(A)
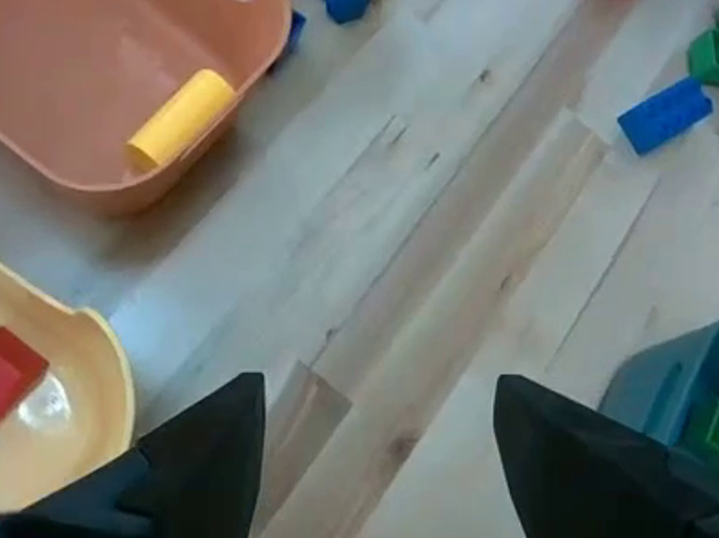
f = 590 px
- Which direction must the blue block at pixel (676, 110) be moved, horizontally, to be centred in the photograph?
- Left
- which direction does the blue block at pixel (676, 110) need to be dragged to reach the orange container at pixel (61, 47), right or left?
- Left
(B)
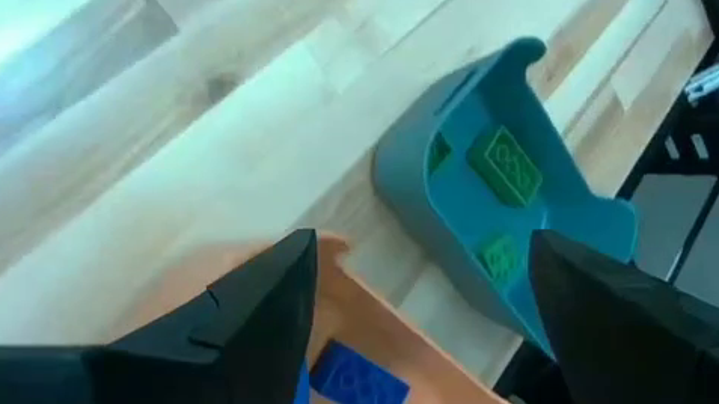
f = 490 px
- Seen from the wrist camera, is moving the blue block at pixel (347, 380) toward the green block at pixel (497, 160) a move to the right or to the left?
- Right
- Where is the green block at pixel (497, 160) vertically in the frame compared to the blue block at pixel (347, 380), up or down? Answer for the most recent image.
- Up
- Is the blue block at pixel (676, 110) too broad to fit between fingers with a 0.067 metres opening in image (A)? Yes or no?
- No
